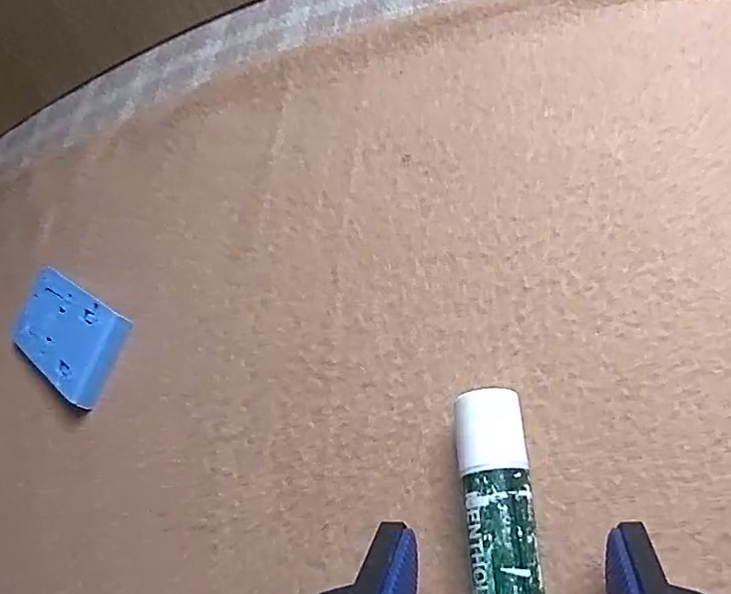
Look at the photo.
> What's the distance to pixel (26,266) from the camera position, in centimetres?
27.3
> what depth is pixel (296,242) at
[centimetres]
19.4
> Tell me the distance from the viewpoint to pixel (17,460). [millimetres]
223
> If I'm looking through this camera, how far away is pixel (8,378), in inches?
9.7
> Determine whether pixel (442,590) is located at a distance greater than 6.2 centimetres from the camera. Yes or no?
Yes
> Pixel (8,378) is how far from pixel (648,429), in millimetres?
259
